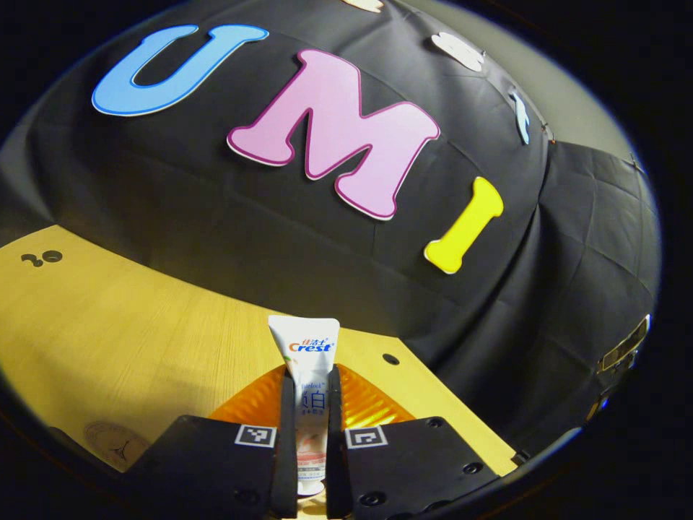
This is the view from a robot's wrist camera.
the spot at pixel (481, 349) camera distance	70.5 centimetres
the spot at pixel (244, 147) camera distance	31.6 centimetres
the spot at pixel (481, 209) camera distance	53.9 centimetres
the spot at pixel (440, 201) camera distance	49.9 centimetres
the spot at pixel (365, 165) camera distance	40.5 centimetres
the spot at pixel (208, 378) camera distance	22.4 centimetres
